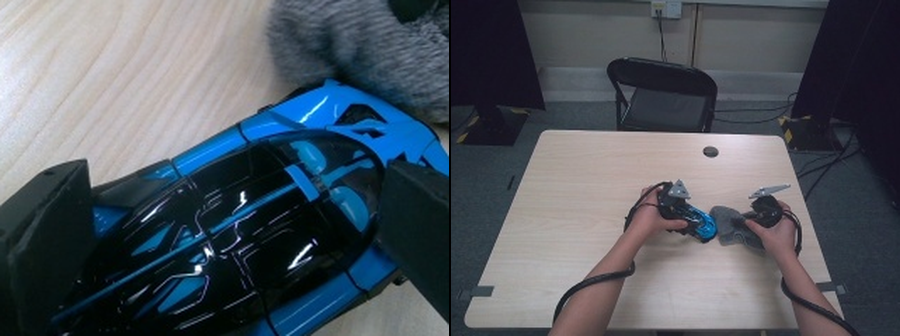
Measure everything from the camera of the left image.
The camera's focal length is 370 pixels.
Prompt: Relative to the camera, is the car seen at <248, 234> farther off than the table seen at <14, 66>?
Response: No.

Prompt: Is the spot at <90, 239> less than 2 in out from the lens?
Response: No.

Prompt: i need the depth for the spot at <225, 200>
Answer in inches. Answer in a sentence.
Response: The range from the camera to the spot at <225, 200> is 3.5 in.

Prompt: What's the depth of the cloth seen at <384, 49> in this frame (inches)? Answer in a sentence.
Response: The range from the camera to the cloth seen at <384, 49> is 5.4 in.

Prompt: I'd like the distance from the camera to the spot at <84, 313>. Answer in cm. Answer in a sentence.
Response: Relative to the camera, the spot at <84, 313> sits at a depth of 7.7 cm.

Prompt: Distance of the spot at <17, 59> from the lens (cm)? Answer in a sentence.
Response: The camera sees the spot at <17, 59> at a depth of 16.1 cm.

